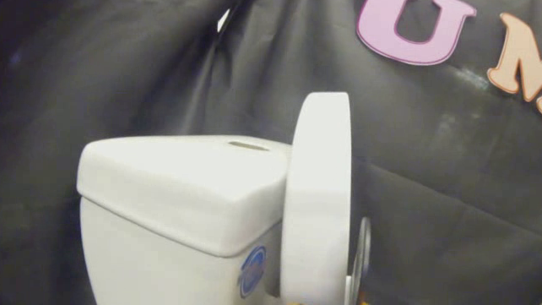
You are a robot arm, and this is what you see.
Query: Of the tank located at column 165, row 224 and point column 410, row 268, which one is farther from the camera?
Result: point column 410, row 268
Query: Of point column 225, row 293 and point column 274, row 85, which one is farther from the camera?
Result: point column 274, row 85
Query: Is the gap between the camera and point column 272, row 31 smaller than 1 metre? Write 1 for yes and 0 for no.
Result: 1
